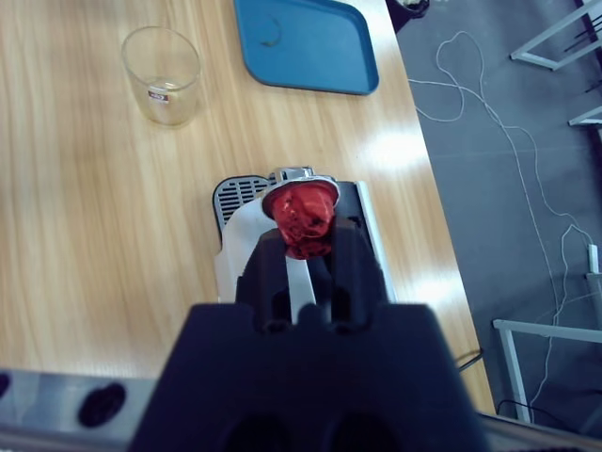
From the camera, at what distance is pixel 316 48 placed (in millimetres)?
457

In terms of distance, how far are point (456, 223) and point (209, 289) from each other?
5.359 ft

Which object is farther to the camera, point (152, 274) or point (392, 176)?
point (392, 176)

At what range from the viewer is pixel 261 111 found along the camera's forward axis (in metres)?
0.403

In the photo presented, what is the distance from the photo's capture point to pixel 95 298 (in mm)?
292

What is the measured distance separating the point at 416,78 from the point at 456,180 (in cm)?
65.9

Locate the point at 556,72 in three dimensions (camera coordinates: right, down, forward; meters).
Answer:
(2.298, -1.556, 2.505)

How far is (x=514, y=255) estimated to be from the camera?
181.3cm

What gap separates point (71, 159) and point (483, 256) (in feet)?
6.322

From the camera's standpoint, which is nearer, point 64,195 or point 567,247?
point 64,195

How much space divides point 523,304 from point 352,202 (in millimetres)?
2132

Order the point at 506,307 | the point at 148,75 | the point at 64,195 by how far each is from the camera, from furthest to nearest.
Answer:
the point at 506,307
the point at 148,75
the point at 64,195

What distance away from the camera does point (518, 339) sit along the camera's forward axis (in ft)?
5.643

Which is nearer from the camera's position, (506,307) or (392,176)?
(392,176)

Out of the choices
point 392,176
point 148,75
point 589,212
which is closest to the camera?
point 148,75

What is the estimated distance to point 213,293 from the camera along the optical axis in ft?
1.119

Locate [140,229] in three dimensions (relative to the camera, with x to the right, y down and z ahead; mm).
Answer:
(-193, -12, 319)

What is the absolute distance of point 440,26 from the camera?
186.5 centimetres

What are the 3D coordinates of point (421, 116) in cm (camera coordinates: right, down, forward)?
(66.5, -72.6, 164.3)

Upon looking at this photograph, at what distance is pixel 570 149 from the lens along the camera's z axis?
2366mm

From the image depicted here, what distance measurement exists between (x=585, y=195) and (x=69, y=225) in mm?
3376

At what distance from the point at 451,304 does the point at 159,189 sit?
49.4 centimetres

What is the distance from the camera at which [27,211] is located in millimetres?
279
